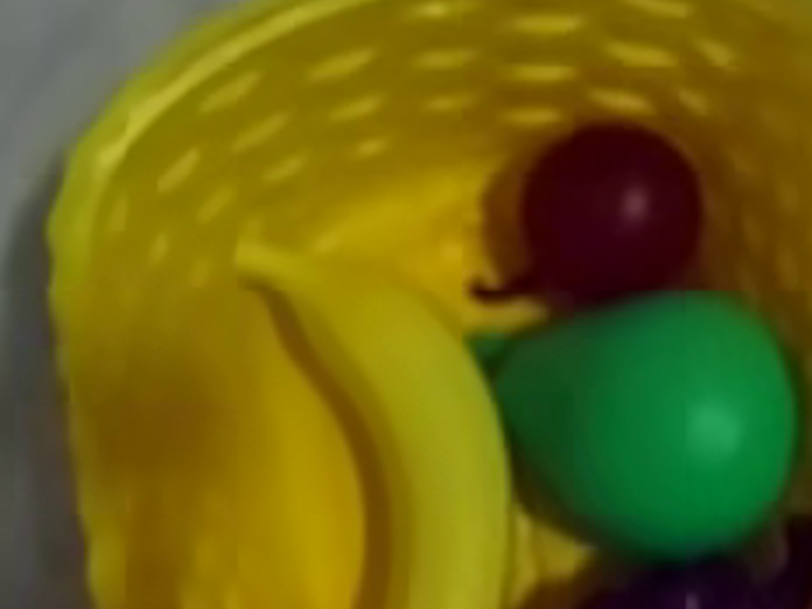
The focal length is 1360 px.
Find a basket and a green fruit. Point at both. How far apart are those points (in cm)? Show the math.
Basket: at (313, 131), depth ≈ 35.1 cm
Green fruit: at (649, 400), depth ≈ 31.9 cm
Gap across the image ≈ 10.5 cm
Depth gap = 35.1 − 31.9 = 3.2 cm
Total distance = √(gap across the image² + depth gap²) = √(10.5² + 3.2²) = 11.0 cm
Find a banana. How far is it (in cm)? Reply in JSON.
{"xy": [386, 351], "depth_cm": 35.9}
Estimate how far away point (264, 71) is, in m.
0.324
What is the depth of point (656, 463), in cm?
31.8
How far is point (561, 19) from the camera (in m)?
0.329
